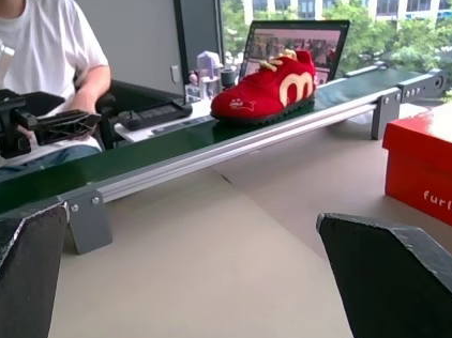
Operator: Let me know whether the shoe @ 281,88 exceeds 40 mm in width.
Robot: yes
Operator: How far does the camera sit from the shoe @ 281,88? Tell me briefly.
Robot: From the viewpoint of this photo, the shoe @ 281,88 is 544 mm away.
